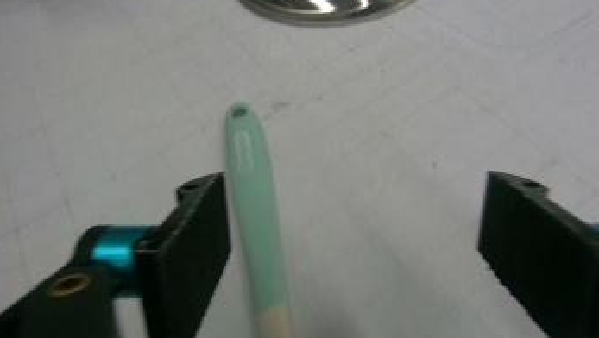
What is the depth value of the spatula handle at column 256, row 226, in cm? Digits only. 15.8
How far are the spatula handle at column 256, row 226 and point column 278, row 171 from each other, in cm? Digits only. 3.0
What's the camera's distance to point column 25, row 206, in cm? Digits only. 18.5
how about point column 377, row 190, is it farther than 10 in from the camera No
